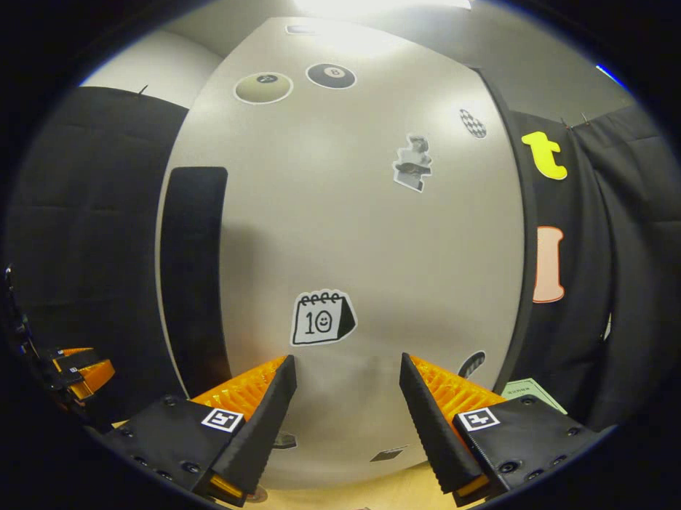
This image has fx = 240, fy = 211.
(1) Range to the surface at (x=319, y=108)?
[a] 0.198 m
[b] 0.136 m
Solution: b
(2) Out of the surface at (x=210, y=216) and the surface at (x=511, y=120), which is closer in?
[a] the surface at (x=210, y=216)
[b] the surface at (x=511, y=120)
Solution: a
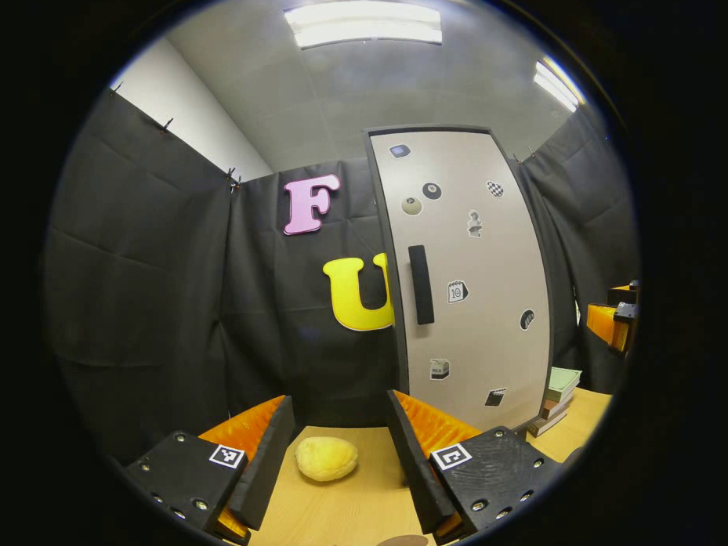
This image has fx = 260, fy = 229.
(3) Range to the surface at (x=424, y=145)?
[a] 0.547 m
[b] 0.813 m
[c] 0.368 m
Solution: a
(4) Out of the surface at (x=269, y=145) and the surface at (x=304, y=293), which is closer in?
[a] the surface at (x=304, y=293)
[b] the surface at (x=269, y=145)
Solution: a
